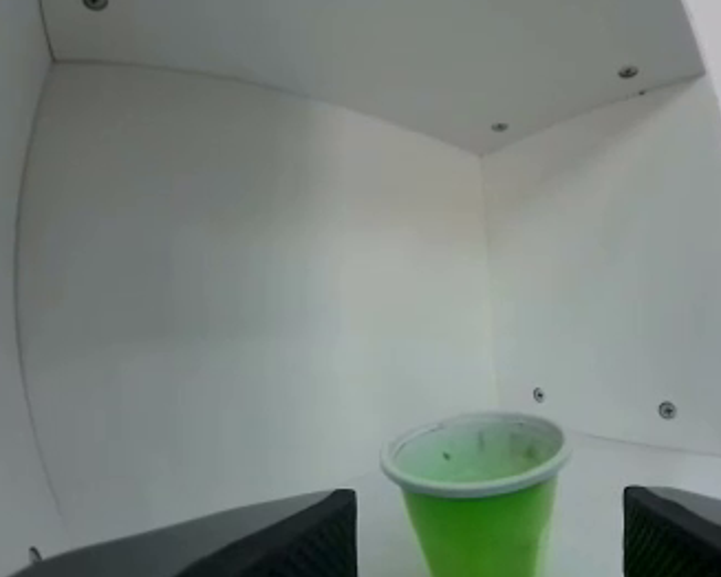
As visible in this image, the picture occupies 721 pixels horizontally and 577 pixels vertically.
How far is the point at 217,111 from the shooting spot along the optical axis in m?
0.231

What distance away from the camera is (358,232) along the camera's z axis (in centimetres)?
27.7

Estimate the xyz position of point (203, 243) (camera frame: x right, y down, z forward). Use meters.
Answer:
(-0.101, -0.030, 0.225)

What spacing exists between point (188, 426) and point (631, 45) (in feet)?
1.251

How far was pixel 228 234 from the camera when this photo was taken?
233 mm

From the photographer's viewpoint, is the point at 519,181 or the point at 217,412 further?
the point at 519,181

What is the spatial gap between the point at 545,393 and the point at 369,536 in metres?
0.211

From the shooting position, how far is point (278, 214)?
25.0 centimetres

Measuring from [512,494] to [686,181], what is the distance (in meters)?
0.254

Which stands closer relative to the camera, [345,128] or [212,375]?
[212,375]

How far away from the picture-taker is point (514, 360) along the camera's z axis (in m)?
0.312

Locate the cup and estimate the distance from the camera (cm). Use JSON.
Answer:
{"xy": [481, 518], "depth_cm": 8.1}

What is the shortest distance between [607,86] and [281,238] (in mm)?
276

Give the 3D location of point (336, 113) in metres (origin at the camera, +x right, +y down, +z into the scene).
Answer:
(-0.026, -0.144, 0.275)

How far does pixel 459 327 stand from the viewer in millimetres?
319

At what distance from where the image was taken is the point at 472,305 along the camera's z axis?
0.329 meters

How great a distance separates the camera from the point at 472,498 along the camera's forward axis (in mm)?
81
